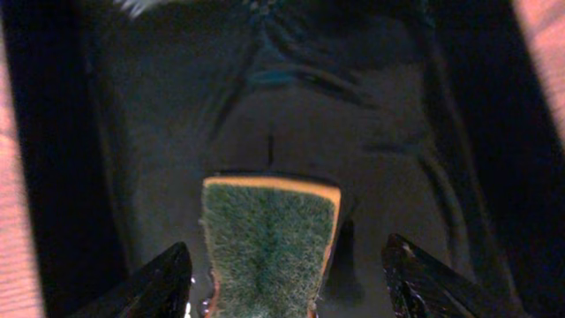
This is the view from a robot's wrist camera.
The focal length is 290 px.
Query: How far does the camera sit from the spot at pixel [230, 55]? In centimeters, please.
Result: 14.6 centimeters
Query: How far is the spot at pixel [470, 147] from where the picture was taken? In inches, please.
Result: 5.3 inches
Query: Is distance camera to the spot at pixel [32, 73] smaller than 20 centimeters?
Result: yep
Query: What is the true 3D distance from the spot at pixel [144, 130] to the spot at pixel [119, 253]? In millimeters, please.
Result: 60 millimeters
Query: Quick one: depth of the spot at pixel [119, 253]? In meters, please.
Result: 0.135 meters
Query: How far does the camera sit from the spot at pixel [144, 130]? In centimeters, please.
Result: 14.3 centimeters
